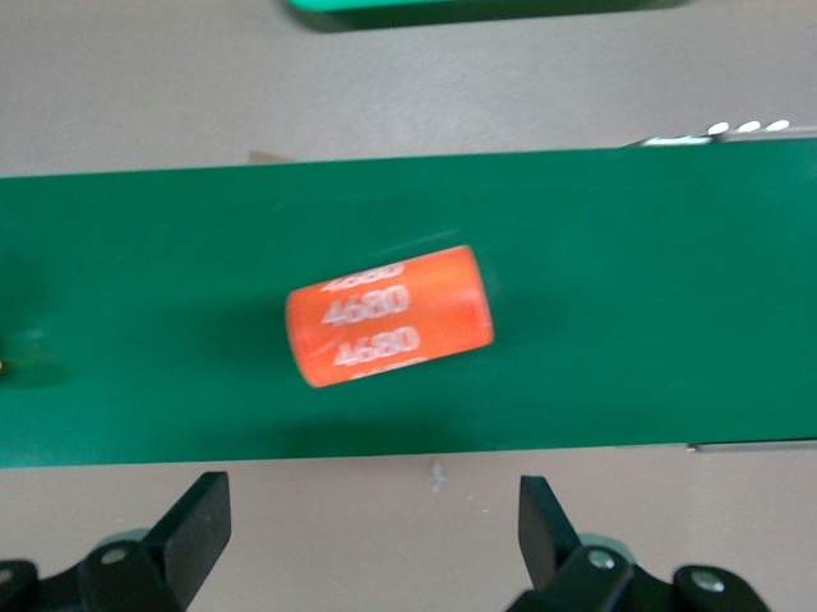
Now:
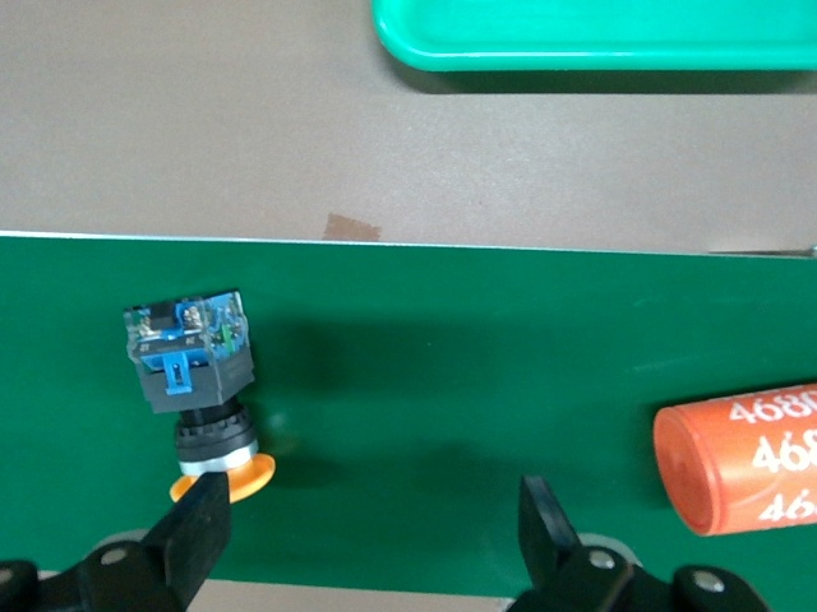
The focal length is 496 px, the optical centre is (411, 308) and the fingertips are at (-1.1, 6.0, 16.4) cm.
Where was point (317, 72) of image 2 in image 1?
[224, 19]
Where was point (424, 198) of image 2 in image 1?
[333, 129]
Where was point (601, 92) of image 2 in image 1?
[482, 19]
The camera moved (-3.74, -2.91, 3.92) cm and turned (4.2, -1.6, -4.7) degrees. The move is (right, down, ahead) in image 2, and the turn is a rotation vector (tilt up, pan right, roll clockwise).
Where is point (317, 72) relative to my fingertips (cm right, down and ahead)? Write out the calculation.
Match in image 1: (224, 19)
Lens distortion: small
With the camera's turn undone = (224, 19) rotated by (-4.2, 1.6, 4.7) degrees = (268, 55)
Parallax in x = 268 - 317 = -49 px
Pixels from centre = 268 - 411 = -143 px
Depth = (focal length * move right - pixels from centre * move ahead) / parallax = (496 * (-3.74) - (-143) * 3.92) / (-49) = (-1855.04 - (-560.56)) / (-49) = -1294.48 / (-49) = 26.4 cm
Right of the camera: about -5.1 cm
Down from the camera: about -12.8 cm
Offset = (right, down, depth) - fingertips = (-5.1, -12.8, 26.4) - (-1.1, 6.0, 16.4) = (-4.0, -18.8, 10.0) cm
Between the fingers? no
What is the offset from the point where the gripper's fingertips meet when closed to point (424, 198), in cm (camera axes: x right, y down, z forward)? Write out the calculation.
Match in image 1: (333, 129)
Lens distortion: small
With the camera's turn undone = (333, 129) rotated by (-4.2, 1.6, 4.7) degrees = (362, 165)
Parallax in x = 362 - 424 = -62 px
Pixels from centre = 362 - 411 = -49 px
Depth = (focal length * move right - pixels from centre * move ahead) / parallax = (496 * (-3.74) - (-49) * 3.92) / (-62) = (-1855.04 - (-192.08)) / (-62) = -1662.96 / (-62) = 26.8 cm
Right of the camera = (x - centre x) * depth / focal length = (424 - 411) * 26.8 / 496 = 0.7 cm
Down from the camera = (y - centre y) * depth / focal length = (198 - 308) * 26.8 / 496 = -5.9 cm
Offset = (right, down, depth) - fingertips = (0.7, -5.9, 26.8) - (-1.1, 6.0, 16.4) = (1.8, -11.9, 10.4) cm
Between the fingers? no
